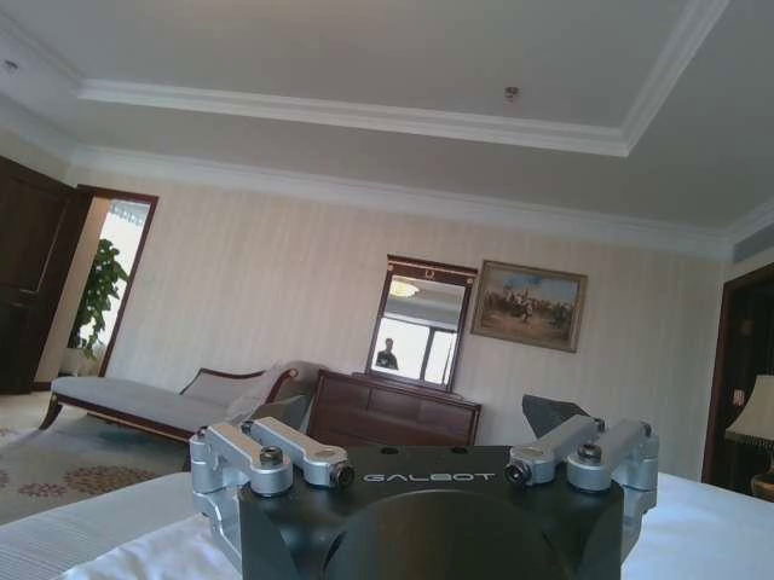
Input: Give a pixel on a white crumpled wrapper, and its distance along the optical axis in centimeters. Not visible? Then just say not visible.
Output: not visible
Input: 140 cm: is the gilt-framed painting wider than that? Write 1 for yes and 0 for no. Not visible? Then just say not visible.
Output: 0.
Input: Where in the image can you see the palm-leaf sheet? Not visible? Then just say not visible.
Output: not visible
